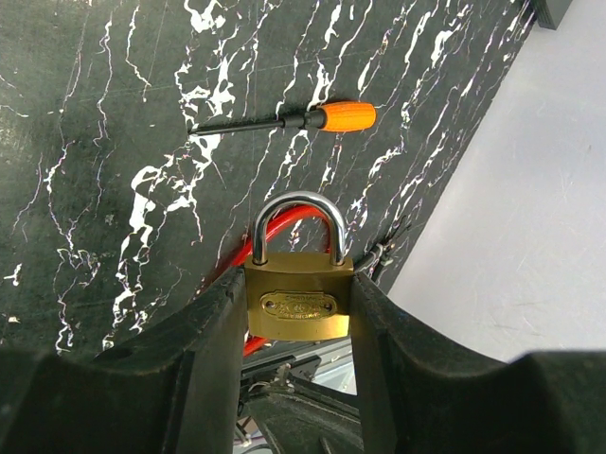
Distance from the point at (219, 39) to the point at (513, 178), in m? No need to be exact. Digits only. 0.55
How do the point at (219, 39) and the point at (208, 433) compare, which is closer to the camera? point at (208, 433)
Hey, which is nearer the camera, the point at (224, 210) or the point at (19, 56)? point at (19, 56)
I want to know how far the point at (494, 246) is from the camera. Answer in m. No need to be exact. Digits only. 0.66
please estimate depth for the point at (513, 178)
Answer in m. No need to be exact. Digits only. 0.65
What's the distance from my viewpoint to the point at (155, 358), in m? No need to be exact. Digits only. 0.07
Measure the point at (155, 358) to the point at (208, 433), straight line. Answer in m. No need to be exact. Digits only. 0.02
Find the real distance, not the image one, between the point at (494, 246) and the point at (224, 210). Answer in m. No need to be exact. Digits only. 0.49
